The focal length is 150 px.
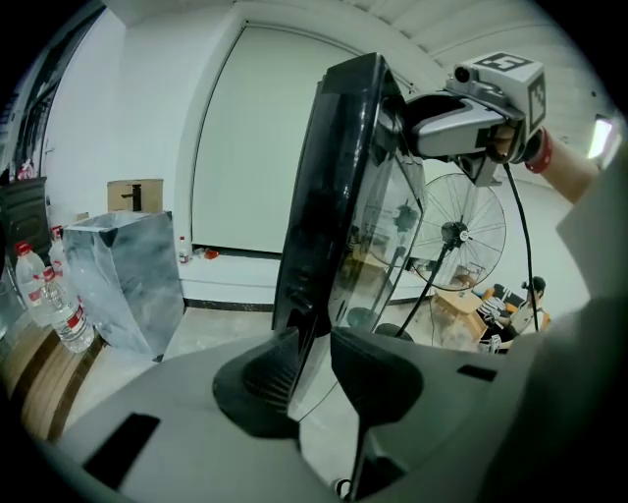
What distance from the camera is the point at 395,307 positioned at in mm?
1626

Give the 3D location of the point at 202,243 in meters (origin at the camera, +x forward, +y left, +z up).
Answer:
(1.073, 0.921, 0.079)

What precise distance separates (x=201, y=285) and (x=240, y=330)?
478 millimetres

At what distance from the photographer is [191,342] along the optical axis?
2.643ft

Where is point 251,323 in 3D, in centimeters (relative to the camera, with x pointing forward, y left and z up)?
(112.5, 51.4, -59.8)

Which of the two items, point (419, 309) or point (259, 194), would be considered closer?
point (259, 194)

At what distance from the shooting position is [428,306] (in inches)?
70.11

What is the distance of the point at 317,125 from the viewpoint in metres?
0.076

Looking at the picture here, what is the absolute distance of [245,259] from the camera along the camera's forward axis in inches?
50.07

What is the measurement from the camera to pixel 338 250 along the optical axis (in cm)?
8.9

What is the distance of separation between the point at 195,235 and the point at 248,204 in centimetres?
52.1

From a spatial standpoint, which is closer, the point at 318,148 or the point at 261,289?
the point at 318,148

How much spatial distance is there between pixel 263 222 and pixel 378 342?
120.5cm

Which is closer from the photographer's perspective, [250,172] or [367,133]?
[367,133]

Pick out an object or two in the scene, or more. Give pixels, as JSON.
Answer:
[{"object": "red wristband", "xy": [543, 151]}]

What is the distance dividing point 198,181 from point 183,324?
3.689 ft

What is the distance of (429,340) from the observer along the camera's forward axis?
1.233m

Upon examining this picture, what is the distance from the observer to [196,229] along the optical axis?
1019 mm
